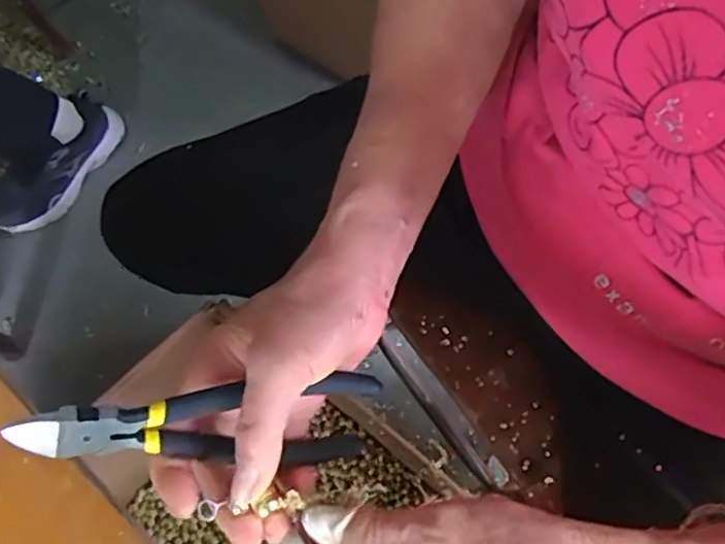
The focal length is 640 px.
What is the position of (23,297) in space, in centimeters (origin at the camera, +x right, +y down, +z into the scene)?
(-54.0, 4.0, 99.5)

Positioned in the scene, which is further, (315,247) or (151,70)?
(151,70)

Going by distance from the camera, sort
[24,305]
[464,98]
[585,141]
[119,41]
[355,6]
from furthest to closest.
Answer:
[119,41]
[24,305]
[355,6]
[464,98]
[585,141]

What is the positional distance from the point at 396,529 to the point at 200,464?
0.09 m

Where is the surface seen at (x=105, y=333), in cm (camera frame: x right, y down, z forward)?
(-39.3, 9.4, 96.1)

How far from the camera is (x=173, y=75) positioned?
109.0 cm

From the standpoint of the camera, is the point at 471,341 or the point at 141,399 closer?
the point at 471,341

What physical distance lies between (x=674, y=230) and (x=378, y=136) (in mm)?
135

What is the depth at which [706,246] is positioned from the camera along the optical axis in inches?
10.33

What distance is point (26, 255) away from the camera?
3.348 feet

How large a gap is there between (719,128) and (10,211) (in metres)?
1.01

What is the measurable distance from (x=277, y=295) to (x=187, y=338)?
0.42 m

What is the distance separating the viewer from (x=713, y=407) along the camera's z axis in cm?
36.4

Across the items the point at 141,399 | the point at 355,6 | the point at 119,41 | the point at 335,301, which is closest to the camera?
the point at 335,301

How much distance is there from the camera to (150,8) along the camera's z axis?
1140 millimetres

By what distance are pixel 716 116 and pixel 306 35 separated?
36.78 inches

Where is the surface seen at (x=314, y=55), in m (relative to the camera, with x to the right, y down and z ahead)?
(-0.084, -0.379, 1.114)

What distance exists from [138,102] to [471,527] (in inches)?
39.27

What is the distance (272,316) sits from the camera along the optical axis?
259mm

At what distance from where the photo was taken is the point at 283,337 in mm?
255

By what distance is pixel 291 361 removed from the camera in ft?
0.84

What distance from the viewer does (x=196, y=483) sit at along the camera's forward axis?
0.26m

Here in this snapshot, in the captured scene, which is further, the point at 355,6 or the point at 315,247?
the point at 355,6
